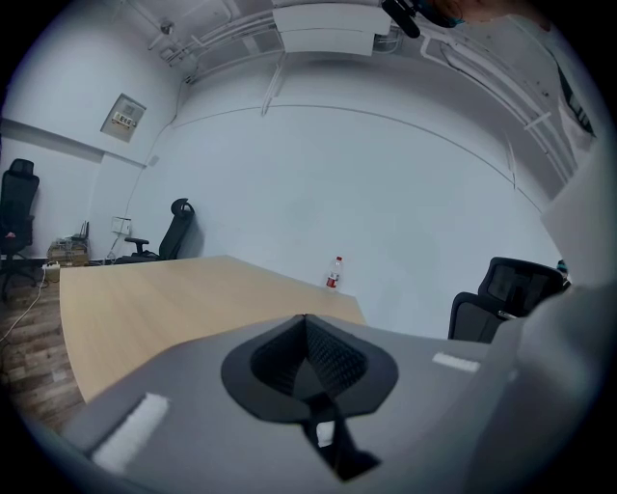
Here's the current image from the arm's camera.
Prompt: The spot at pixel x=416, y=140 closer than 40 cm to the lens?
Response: no

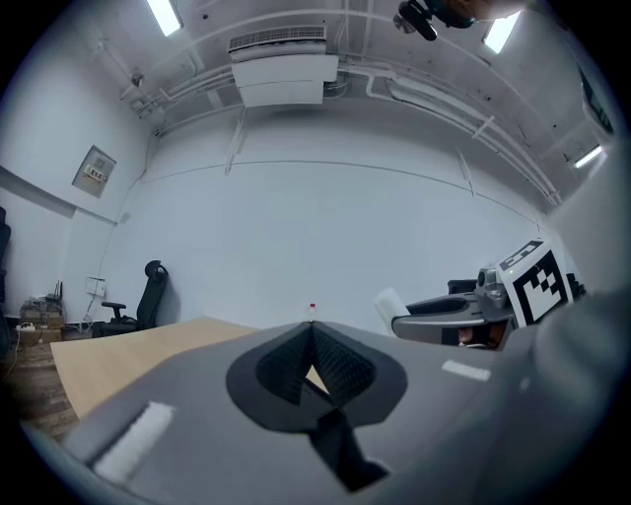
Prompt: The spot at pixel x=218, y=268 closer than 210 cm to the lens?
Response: yes

